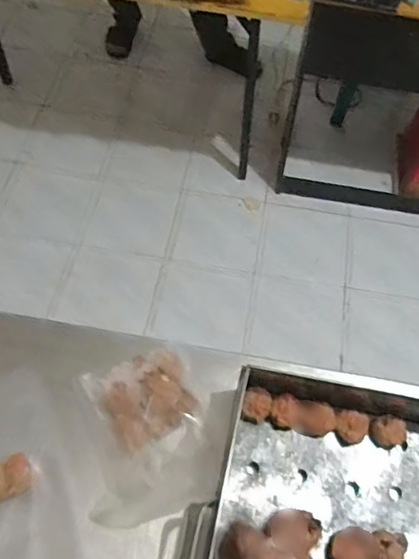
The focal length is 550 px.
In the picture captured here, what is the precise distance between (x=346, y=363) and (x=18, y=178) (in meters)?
1.32

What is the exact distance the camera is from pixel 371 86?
2120mm

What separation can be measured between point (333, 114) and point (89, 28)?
1122 millimetres

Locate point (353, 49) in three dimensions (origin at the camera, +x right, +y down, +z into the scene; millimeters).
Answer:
(547, -874, 2072)

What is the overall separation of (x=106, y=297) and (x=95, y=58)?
1.30m

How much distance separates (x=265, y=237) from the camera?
189.8 cm

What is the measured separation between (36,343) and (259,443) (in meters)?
0.34

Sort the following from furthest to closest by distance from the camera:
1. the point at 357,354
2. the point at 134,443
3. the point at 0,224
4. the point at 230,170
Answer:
the point at 230,170, the point at 0,224, the point at 357,354, the point at 134,443

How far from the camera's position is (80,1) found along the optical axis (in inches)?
93.20

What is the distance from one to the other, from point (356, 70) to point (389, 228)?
0.68 metres

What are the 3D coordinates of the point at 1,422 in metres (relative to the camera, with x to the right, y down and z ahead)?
(-0.275, 0.189, 0.748)

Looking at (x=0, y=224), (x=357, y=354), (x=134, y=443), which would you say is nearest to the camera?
(x=134, y=443)

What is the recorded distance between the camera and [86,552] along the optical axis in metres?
0.67

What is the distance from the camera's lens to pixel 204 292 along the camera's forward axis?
175.1 centimetres

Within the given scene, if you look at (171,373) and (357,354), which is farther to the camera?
(357,354)

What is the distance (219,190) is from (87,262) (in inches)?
20.85

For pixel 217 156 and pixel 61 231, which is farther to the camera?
pixel 217 156

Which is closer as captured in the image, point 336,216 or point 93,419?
point 93,419

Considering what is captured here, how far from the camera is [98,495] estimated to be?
69.0cm

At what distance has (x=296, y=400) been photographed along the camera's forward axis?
28.10 inches

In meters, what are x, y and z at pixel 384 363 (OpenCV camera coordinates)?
(0.526, 0.252, 1.637)

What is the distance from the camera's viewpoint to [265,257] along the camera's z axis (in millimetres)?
1870

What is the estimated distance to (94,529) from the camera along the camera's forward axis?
67.6cm
